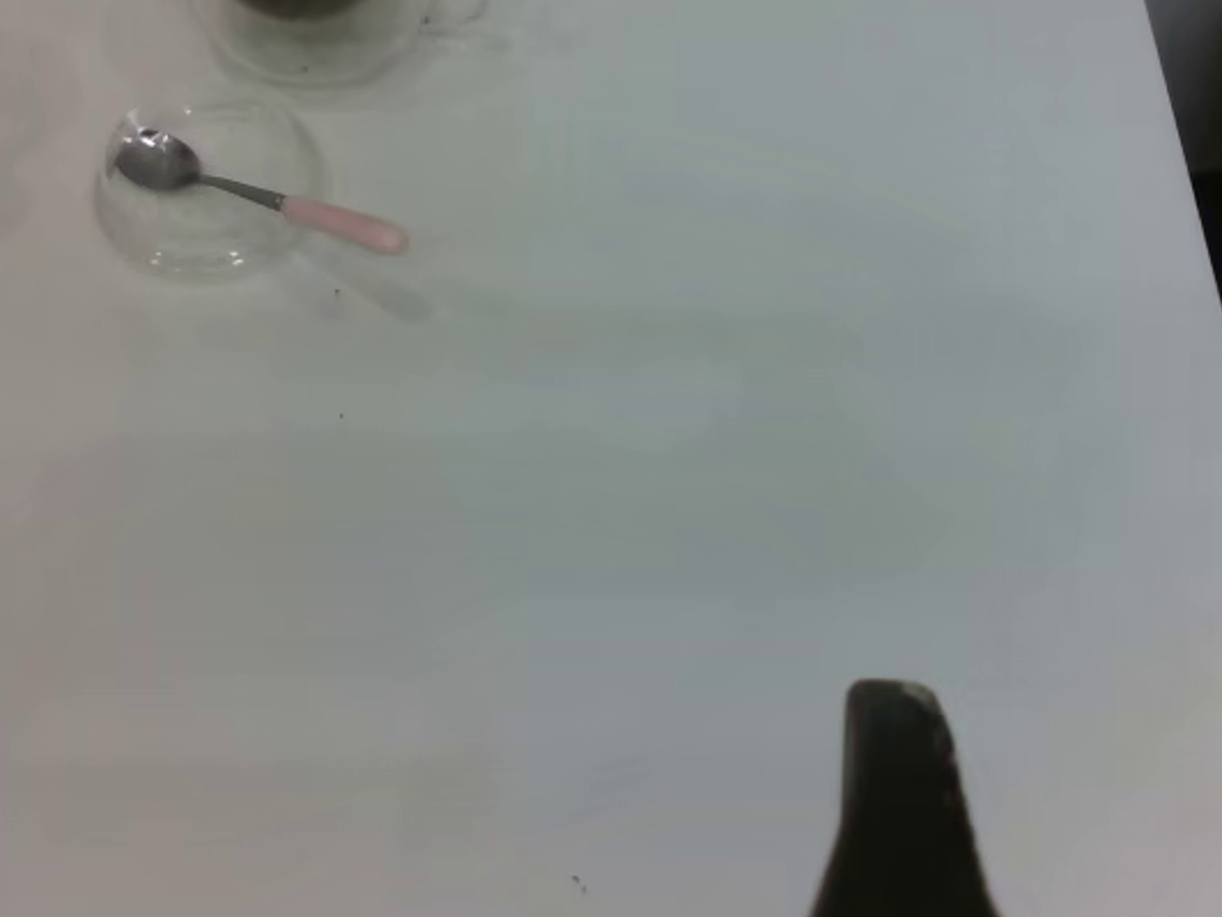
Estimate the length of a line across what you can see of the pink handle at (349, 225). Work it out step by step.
Actual size ~ 5.4 cm
Endpoints: (282, 203), (406, 245)
Apparent size = sqrt((406 - 282)**2 + (245 - 203)**2) = 131 px
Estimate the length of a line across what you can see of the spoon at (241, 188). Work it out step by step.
Actual size ~ 12.5 cm
Endpoints: (119, 148), (407, 244)
Apparent size = sqrt((407 - 119)**2 + (244 - 148)**2) = 304 px
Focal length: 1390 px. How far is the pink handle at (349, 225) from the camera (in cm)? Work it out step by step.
Depth = focal length * actual size / apparent size = 1390 * 5.4 / 131 = 57.3 cm
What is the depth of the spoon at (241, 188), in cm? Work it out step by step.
Depth = focal length * actual size / apparent size = 1390 * 12.5 / 304 = 57.2 cm
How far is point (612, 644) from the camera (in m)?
0.477
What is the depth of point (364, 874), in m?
0.439
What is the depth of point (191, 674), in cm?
46.7
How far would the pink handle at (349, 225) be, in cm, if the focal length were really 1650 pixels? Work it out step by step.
Depth = focal length * actual size / apparent size = 1650 * 5.4 / 131 = 68.0 cm
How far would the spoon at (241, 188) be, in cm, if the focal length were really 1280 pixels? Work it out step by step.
Depth = focal length * actual size / apparent size = 1280 * 12.5 / 304 = 52.6 cm
